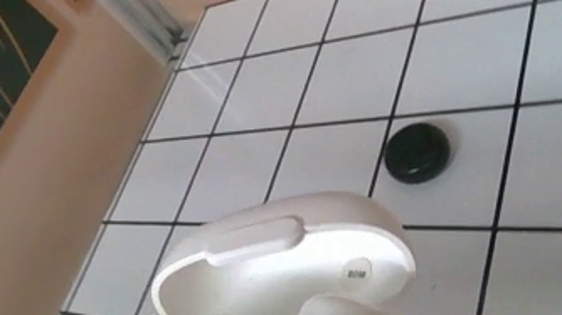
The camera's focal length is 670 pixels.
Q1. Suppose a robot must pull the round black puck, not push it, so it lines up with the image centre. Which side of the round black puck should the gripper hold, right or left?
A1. left

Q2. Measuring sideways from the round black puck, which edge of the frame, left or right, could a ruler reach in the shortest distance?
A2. right

